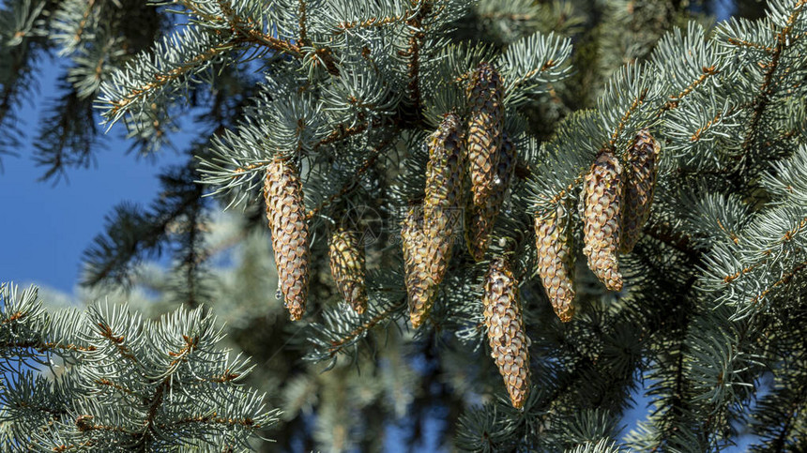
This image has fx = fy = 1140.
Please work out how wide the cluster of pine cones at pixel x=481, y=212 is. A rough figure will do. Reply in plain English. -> From the image, the width of the cluster of pine cones at pixel x=481, y=212 is estimated at 196 mm.
